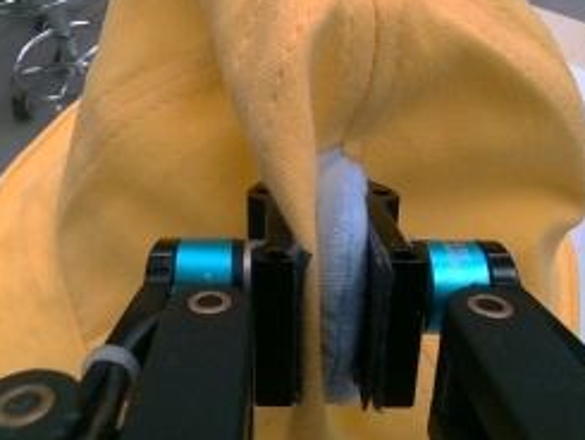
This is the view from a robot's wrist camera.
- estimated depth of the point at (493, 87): 4 in
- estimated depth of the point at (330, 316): 4 in
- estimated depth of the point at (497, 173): 5 in
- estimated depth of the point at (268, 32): 3 in
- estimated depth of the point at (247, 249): 3 in
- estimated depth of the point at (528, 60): 4 in
